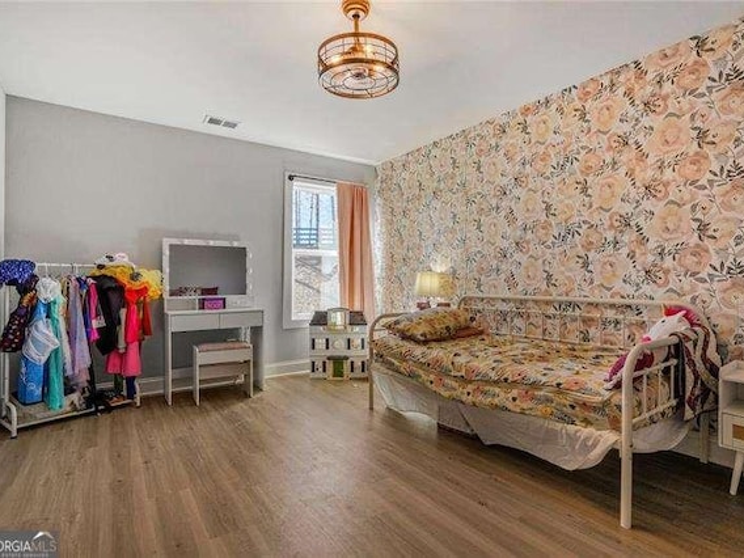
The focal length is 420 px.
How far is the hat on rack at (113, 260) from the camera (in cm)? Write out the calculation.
Endpoints: (95, 264), (135, 264)
True size ≈ 32.6 cm
Size in pixels = 135 - 95 = 40 px
Distance = focal length * true size / size in pixels = 420 * 32.6 / 40 = 342.3 cm
